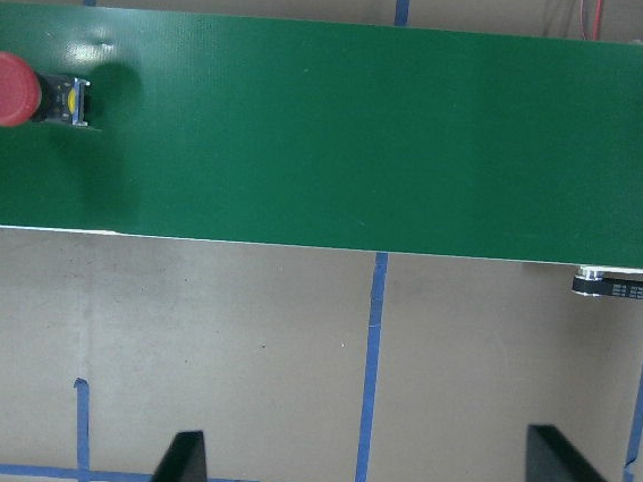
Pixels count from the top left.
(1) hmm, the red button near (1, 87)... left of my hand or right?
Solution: left
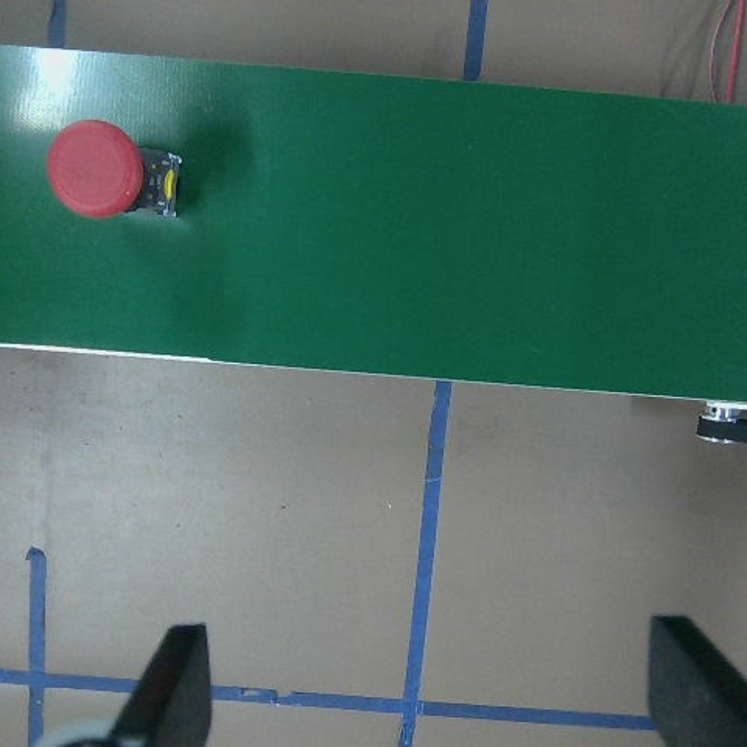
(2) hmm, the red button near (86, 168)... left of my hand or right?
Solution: left
